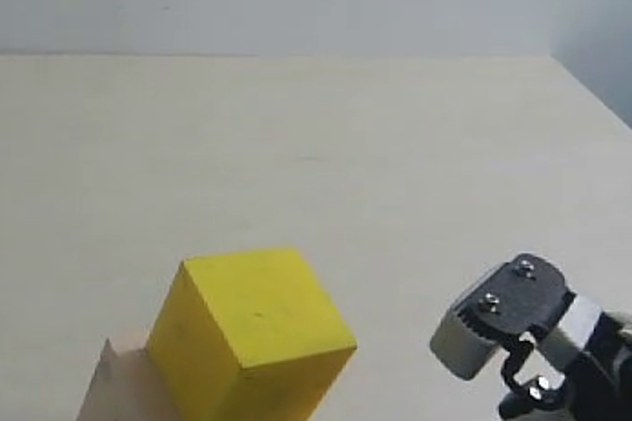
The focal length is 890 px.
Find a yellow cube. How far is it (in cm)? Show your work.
Position in the image: (252, 341)
Edge pixels: (166, 380), (329, 300)
Size in pixels = sqrt((329 - 166)^2 + (380 - 300)^2) = 182 px
Actual size: about 7.9 cm
Distance from the camera = focal length * actual size / size in pixels = 890 * 7.9 / 182 = 38.6 cm
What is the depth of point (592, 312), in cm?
37.4
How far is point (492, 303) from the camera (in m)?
0.369
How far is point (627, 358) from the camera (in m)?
0.354
